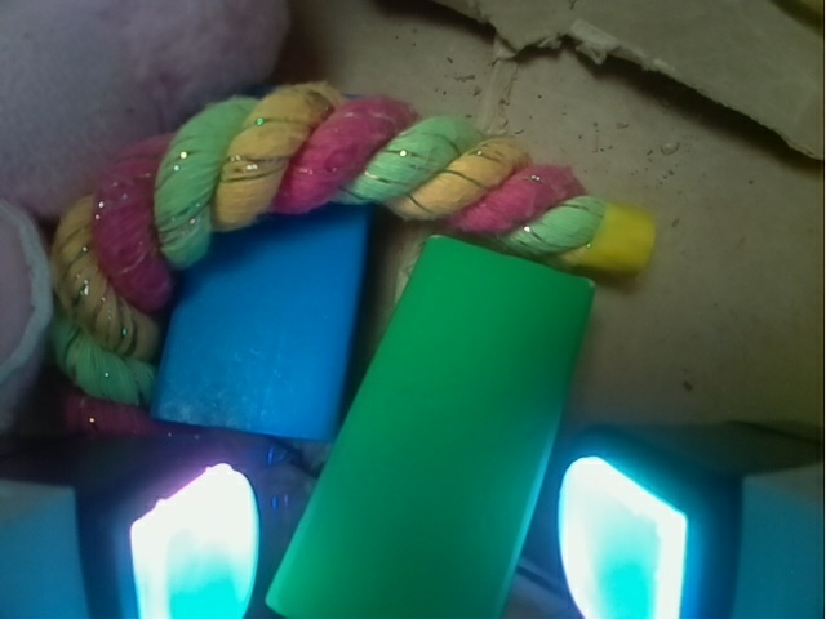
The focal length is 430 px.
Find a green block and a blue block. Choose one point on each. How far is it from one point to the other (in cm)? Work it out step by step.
Green block: pixel (417, 519), depth ≈ 6.5 cm
Blue block: pixel (262, 328), depth ≈ 7.5 cm
Offset in the image plane ≈ 4.0 cm
Depth offset = 7.5 - 6.5 = 1.0 cm
Total distance = √(offset in the image plane² + depth offset²) = √(4.0² + 1.0²) = 4.1 cm
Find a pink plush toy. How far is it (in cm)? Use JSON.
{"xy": [101, 76], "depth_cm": 6.4}
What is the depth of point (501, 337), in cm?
7.3
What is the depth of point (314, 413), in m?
0.072
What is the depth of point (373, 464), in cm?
6.7
